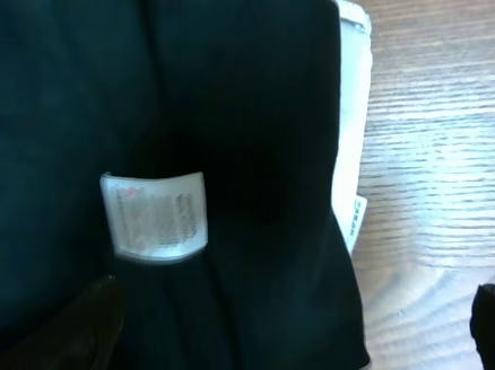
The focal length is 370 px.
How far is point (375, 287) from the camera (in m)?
0.22
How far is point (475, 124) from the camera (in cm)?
21.2
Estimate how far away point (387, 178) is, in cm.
21.9
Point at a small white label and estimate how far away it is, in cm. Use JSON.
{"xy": [154, 206], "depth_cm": 11.3}
